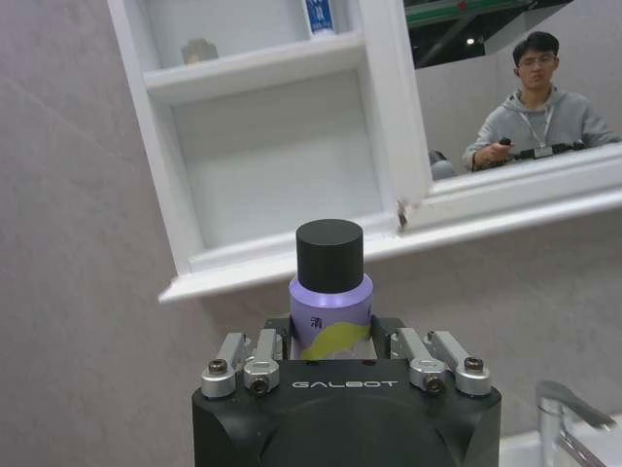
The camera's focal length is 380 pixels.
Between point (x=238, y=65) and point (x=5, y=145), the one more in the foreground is point (x=238, y=65).
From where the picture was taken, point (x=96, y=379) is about 0.610 meters away.
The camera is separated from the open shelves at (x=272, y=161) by 0.563 meters.
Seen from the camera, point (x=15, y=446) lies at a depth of 0.627 meters.
